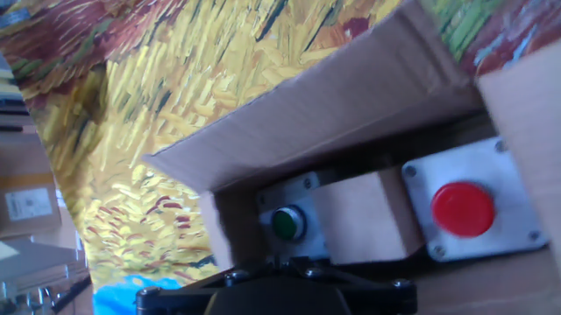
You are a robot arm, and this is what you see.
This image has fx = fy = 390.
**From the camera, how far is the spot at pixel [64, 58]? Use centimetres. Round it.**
56

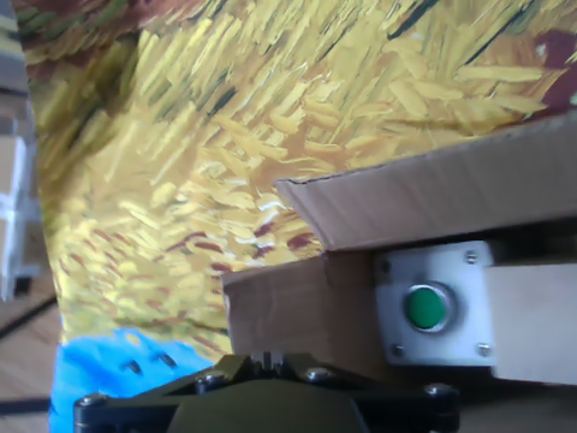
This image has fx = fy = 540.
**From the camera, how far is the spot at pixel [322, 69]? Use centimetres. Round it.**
45

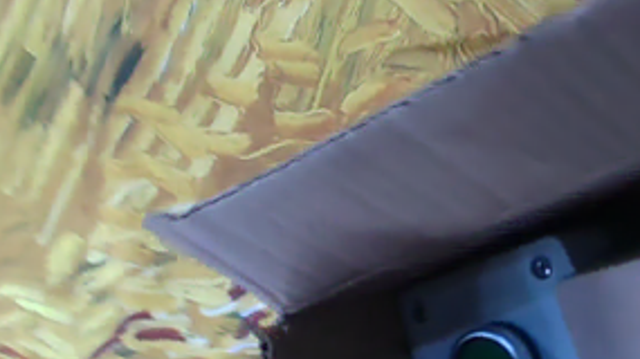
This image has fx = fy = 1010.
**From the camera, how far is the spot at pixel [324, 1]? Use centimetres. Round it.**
46

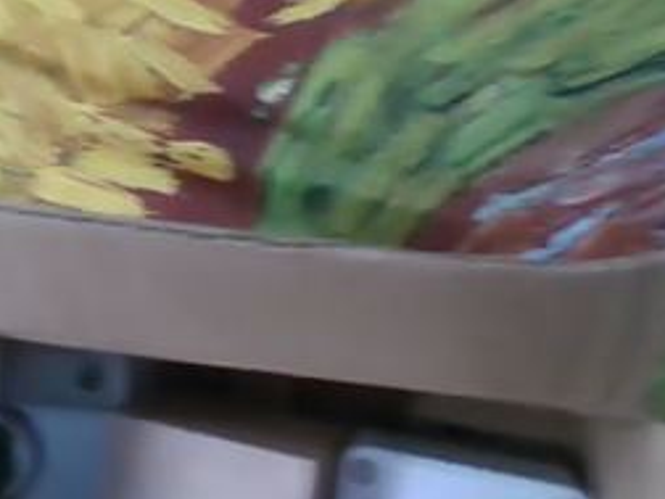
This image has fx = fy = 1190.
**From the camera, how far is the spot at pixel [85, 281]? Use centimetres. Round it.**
26

